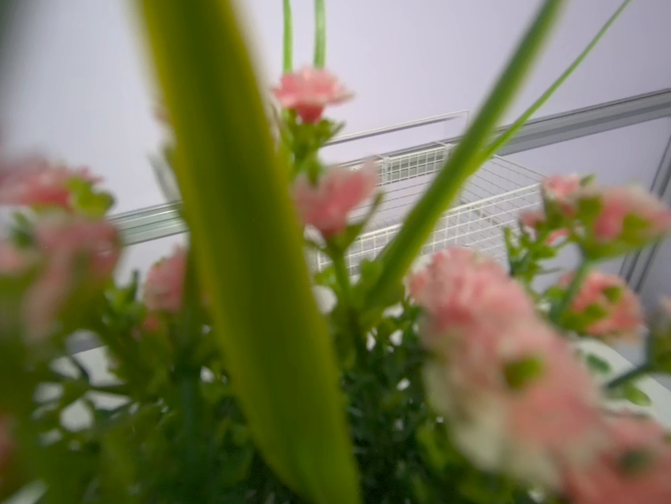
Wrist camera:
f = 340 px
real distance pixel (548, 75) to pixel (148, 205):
57.7 cm
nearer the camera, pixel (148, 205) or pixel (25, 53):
pixel (25, 53)
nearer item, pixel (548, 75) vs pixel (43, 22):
pixel (43, 22)
